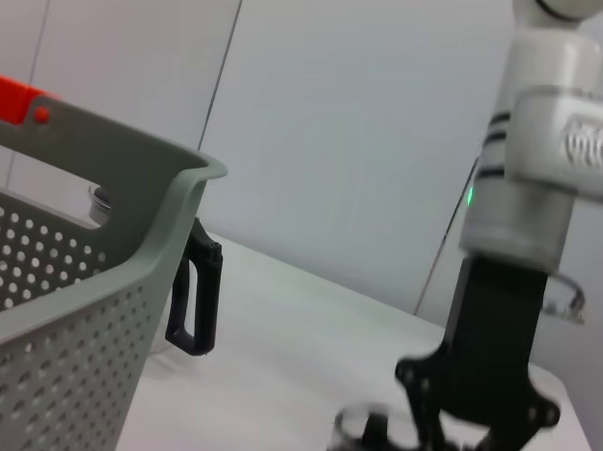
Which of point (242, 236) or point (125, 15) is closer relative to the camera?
point (125, 15)

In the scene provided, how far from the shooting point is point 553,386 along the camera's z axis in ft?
2.43

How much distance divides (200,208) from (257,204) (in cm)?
9.0

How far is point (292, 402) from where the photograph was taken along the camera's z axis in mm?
487

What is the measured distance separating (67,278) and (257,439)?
180mm

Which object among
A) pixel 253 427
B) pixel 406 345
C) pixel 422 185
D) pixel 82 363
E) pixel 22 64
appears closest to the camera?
pixel 82 363

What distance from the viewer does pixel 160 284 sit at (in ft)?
0.88

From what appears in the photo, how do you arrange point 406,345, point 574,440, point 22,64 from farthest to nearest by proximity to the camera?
1. point 406,345
2. point 574,440
3. point 22,64

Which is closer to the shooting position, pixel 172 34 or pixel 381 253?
pixel 172 34

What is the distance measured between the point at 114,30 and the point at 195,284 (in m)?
0.28

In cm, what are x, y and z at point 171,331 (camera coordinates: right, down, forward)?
(-10.4, 8.6, 47.1)

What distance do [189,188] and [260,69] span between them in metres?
0.64

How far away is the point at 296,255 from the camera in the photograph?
2.871ft

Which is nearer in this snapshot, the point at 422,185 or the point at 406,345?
the point at 406,345

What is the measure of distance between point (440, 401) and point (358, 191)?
0.52 m

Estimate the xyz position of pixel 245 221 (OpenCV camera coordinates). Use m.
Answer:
(-0.084, -0.007, 0.883)

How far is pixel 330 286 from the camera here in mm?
827

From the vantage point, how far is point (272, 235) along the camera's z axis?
87.8 cm

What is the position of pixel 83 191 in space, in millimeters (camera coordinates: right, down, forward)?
(-232, -37, 629)

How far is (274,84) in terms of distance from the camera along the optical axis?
83.7 cm

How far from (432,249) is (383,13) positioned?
1.073ft

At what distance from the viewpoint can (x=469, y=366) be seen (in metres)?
0.34

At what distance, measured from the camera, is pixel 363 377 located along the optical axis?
579mm
